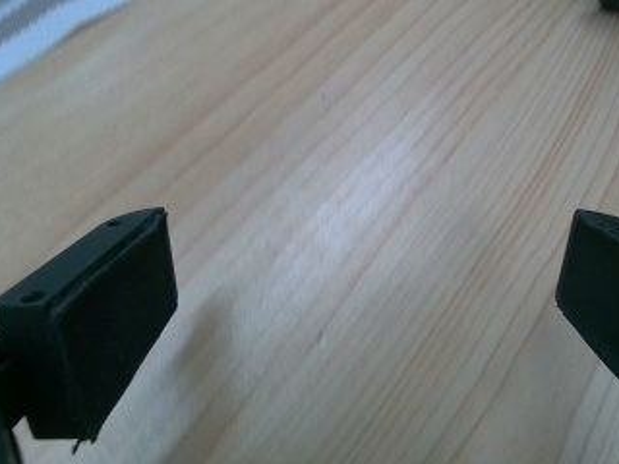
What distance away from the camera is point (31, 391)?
64mm

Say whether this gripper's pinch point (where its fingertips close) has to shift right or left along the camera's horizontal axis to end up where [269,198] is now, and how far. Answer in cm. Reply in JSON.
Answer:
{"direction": "left", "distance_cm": 3.0}

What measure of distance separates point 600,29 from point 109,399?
0.213 metres

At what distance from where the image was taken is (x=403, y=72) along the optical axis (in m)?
0.155

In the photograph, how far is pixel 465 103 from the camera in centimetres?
14.9

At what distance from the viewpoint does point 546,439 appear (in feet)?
0.334

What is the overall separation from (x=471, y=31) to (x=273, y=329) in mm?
141

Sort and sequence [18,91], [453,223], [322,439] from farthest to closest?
1. [18,91]
2. [453,223]
3. [322,439]

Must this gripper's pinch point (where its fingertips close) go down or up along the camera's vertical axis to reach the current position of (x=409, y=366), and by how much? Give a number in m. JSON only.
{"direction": "down", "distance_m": 0.034}

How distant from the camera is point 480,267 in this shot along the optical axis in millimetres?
122

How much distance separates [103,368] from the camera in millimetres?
71

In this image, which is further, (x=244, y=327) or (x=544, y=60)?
(x=544, y=60)

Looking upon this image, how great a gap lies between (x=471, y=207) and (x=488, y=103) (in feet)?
0.150

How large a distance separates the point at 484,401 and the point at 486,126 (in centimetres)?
9.2

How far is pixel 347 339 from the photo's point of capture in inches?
4.47

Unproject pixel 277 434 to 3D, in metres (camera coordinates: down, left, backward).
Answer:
(0.050, 0.008, -0.104)

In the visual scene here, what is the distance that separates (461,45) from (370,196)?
80 mm

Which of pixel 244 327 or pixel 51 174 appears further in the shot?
pixel 51 174

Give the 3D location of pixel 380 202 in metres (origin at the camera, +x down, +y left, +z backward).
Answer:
(-0.009, -0.022, -0.131)

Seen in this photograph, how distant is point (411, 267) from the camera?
0.122 meters

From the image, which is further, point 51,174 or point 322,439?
point 51,174

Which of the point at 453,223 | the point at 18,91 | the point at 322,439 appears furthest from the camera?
the point at 18,91

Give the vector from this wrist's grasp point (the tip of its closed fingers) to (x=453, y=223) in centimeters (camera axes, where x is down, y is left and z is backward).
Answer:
(-0.5, -2.7, -1.8)

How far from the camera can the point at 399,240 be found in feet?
0.412

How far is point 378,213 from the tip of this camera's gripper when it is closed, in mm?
21

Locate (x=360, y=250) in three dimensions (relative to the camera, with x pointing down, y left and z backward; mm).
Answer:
(5, -15, -124)

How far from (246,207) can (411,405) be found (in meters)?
0.073
